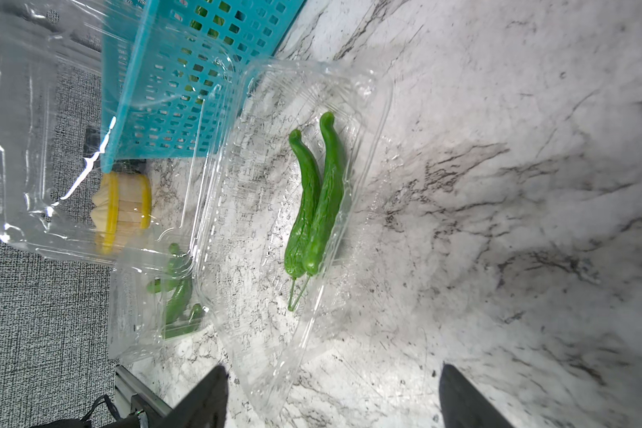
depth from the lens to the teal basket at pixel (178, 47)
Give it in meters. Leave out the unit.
0.209
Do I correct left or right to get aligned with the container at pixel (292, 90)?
left
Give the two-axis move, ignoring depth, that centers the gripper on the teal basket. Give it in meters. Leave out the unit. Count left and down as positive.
[0.123, -0.115]
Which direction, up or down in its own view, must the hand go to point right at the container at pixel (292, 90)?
up
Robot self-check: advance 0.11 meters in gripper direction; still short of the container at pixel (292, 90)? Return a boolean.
True
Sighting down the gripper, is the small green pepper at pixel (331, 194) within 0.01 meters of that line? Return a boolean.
False
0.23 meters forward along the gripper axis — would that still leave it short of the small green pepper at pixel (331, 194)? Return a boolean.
False
